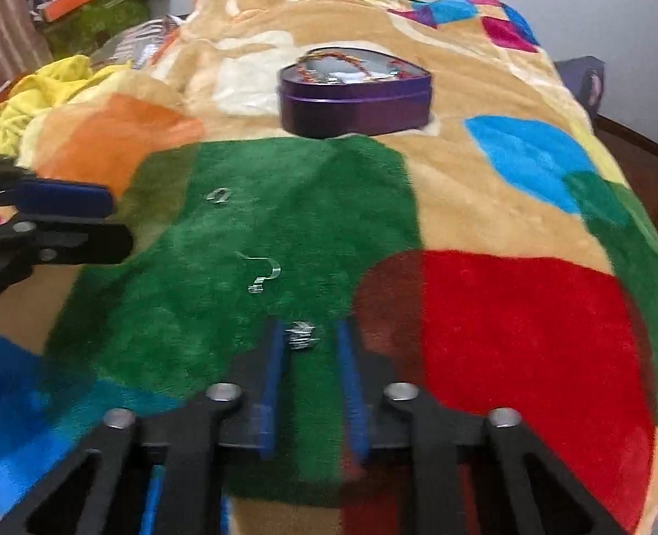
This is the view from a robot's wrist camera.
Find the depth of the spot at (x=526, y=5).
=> 90.6cm
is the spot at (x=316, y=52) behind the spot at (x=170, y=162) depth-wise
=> Yes
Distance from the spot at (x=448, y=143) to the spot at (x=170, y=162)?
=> 16.9cm
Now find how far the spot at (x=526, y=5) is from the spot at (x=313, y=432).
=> 162.4cm
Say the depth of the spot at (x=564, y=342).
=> 10.7cm
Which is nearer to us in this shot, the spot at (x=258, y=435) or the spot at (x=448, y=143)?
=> The spot at (x=258, y=435)
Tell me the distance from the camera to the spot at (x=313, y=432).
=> 10.1cm
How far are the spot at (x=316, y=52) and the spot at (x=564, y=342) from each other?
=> 24.4cm
